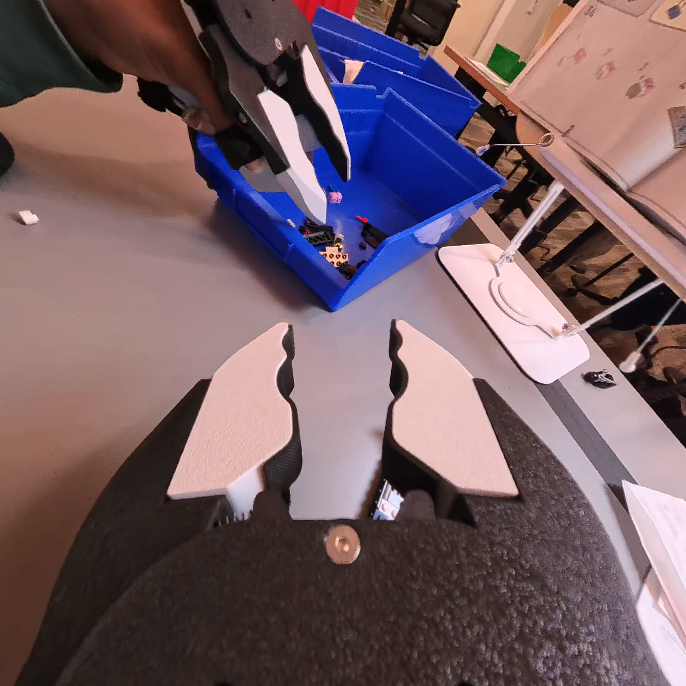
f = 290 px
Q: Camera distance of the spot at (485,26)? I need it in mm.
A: Approx. 3732 mm.
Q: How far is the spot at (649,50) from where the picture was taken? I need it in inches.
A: Approx. 9.5 in.
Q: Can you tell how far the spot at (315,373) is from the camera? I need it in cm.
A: Approx. 24.4 cm.
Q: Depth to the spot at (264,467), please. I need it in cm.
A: Approx. 6.6 cm.
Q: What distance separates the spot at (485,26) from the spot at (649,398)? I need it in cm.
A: Approx. 506.2 cm.
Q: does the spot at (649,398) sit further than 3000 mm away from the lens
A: No.
